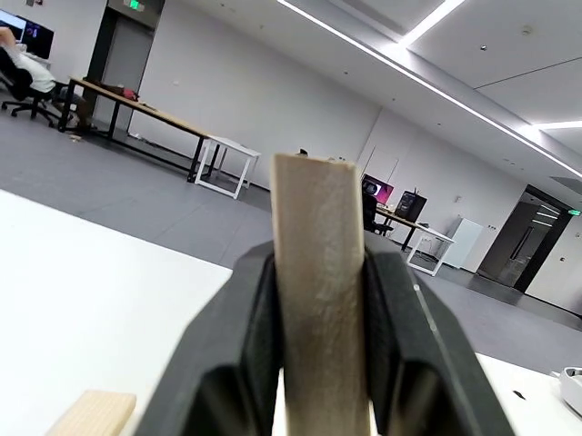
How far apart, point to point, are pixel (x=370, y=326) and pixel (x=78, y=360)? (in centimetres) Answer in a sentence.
A string stretched from pixel (x=370, y=326) to pixel (x=78, y=360) would measure 31.8cm.
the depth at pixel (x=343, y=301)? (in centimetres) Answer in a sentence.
The camera is separated from pixel (x=343, y=301) by 7.0cm.
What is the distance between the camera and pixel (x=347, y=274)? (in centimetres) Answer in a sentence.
Seen from the camera, pixel (x=347, y=274) lies at a depth of 7.0cm.
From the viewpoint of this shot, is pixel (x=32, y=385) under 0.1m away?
Nope
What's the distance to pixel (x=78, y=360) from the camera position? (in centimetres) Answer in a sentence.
The estimated depth of pixel (x=78, y=360) from the camera is 26.2cm.
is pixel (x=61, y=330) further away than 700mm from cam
Nope
